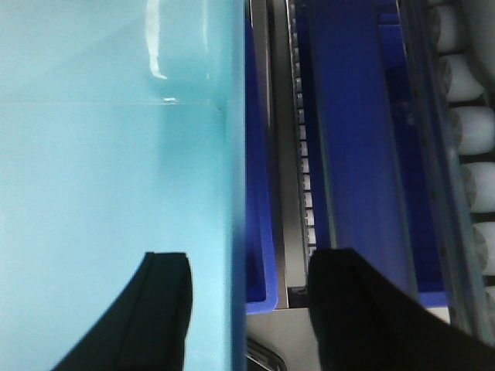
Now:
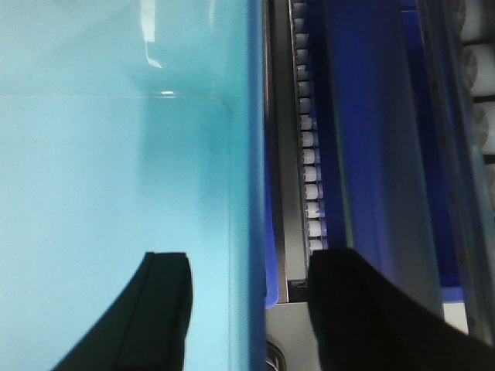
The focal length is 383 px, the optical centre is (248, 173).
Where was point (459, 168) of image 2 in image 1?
[437, 169]
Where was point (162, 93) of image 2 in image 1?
[163, 100]
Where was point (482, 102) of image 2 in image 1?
[457, 107]
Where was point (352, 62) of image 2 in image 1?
[334, 70]
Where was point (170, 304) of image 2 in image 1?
on the gripper
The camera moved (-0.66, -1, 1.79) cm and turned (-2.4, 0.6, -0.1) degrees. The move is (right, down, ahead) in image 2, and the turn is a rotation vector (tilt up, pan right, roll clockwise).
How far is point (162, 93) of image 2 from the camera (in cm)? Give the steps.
In image 1: (163, 100)
Lens distortion: small
Corrected for the turn = (163, 100) rotated by (2.4, -0.6, 0.1) degrees = (158, 83)
Disparity in y = 83 - 93 = -10 px
Pixels from centre = 83 - 173 = -90 px
Depth = (focal length × move down - pixels from centre × move ahead) / disparity = (383 × (-1) - (-90) × 1.79) / (-10) = (-383 - (-161.1)) / (-10) = -221.9 / (-10) = 22.2 cm
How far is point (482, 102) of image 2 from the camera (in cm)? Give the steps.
In image 1: (457, 107)
Lens distortion: small
Corrected for the turn = (457, 107) rotated by (2.4, -0.6, 0.1) degrees = (454, 91)
Disparity in x = 454 - 482 = -28 px
Pixels from centre = 454 - 248 = 206 px
Depth = (focal length × move right - pixels from centre × move ahead) / disparity = (383 × (-0.66) - 206 × 1.79) / (-28) = (-252.78 - 368.74) / (-28) = -621.52 / (-28) = 22.2 cm
